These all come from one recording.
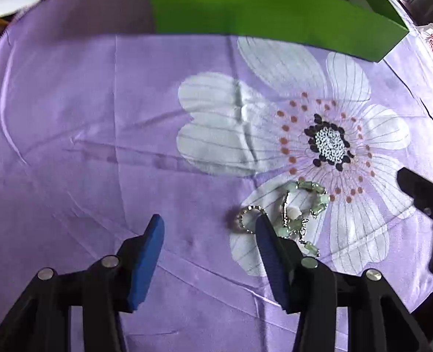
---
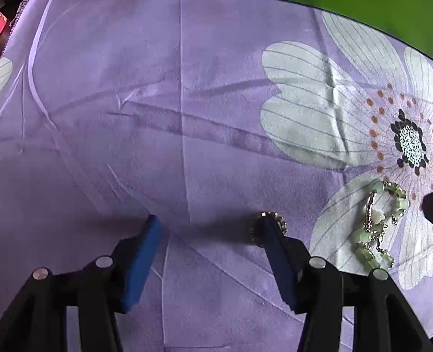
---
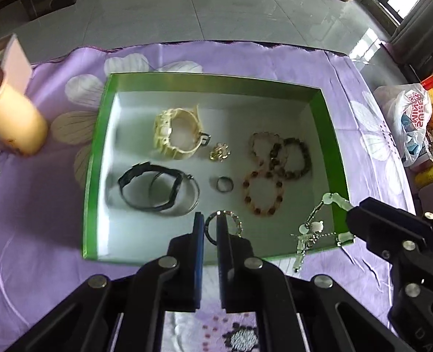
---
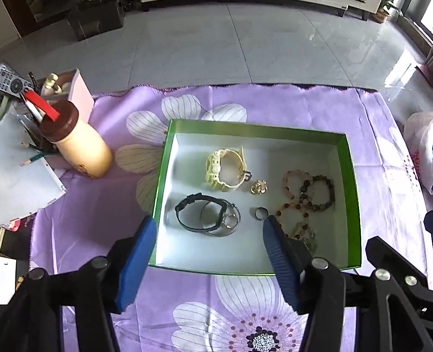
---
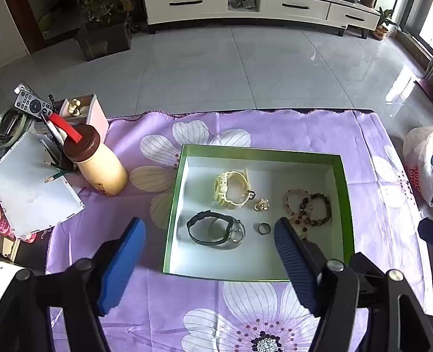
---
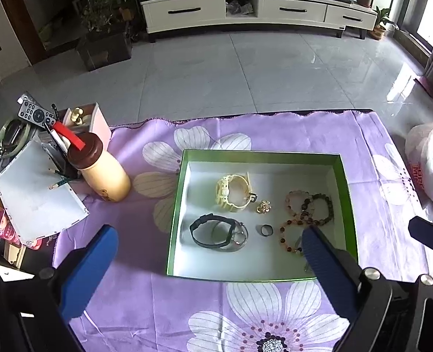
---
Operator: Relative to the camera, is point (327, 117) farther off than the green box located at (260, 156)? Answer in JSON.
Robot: {"result": true}
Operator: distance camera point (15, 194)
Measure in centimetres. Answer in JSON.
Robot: {"result_cm": 30.4}
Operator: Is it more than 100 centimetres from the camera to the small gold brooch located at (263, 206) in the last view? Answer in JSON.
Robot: {"result": false}
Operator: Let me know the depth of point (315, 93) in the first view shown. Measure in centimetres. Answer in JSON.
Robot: {"result_cm": 19.1}
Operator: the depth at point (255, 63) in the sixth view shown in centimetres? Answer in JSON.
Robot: {"result_cm": 129.0}
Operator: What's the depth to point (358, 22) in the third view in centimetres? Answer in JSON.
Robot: {"result_cm": 141.0}
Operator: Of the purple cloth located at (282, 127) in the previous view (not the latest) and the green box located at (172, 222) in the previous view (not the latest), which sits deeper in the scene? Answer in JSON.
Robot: {"result": "purple cloth"}
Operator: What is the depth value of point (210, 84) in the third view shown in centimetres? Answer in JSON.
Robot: {"result_cm": 25.8}
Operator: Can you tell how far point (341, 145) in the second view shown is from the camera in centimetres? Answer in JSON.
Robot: {"result_cm": 13.1}
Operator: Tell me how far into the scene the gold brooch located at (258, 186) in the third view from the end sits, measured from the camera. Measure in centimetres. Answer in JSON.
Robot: {"result_cm": 34.3}
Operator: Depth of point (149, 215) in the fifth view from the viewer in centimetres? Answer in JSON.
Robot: {"result_cm": 38.1}
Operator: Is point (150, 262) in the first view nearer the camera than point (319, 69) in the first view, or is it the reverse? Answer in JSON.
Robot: {"result": "point (150, 262) in the first view"}
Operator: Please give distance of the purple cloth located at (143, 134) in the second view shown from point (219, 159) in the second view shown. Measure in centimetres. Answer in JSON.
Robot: {"result_cm": 4.9}
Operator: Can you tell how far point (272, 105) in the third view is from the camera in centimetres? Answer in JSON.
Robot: {"result_cm": 30.3}
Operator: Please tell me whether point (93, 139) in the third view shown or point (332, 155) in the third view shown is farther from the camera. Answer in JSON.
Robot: {"result": "point (332, 155) in the third view shown"}
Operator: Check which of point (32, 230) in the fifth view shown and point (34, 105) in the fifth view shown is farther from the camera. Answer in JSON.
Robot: {"result": "point (34, 105) in the fifth view shown"}
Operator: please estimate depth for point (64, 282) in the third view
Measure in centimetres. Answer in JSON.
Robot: {"result_cm": 20.9}
